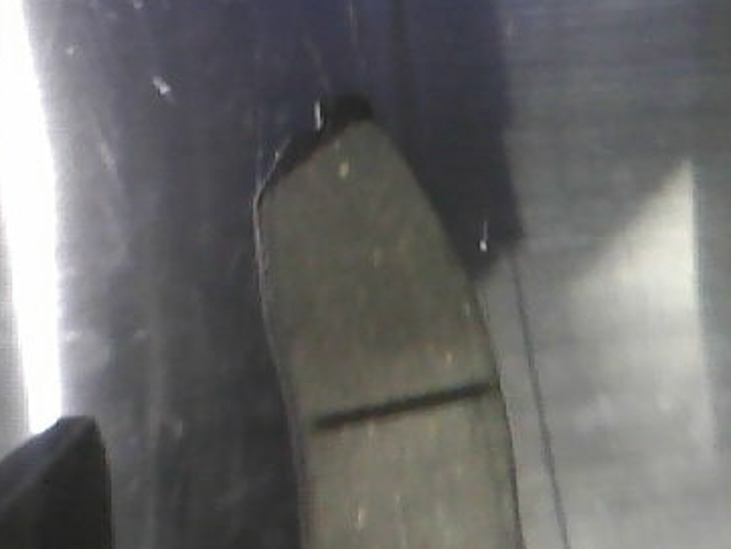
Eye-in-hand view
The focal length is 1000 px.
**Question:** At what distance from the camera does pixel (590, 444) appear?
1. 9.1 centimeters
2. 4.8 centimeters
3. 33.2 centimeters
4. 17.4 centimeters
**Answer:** 4

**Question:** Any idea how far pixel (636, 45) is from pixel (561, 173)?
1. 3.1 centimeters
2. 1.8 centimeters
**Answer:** 1

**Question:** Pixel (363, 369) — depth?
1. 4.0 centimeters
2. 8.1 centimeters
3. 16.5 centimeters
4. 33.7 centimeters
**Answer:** 3

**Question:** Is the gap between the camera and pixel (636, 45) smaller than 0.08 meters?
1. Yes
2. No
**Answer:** 2

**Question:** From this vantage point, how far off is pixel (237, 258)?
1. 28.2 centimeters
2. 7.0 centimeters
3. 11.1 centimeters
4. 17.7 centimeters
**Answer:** 4

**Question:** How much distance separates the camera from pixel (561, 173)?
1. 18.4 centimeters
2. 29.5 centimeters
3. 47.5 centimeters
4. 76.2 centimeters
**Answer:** 1

